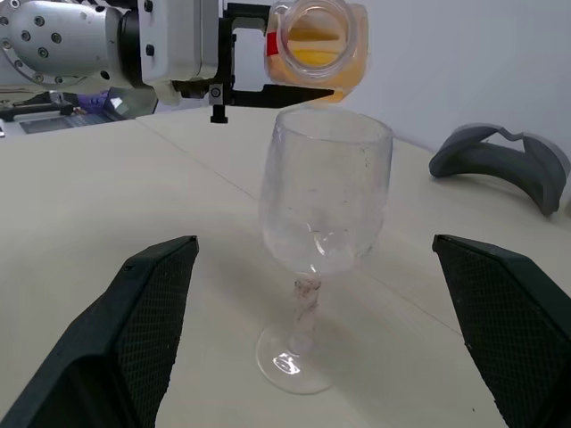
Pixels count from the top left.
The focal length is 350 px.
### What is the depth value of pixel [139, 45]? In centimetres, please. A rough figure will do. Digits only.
21

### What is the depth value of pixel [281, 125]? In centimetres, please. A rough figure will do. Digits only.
16

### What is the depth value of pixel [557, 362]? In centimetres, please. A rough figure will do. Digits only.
6

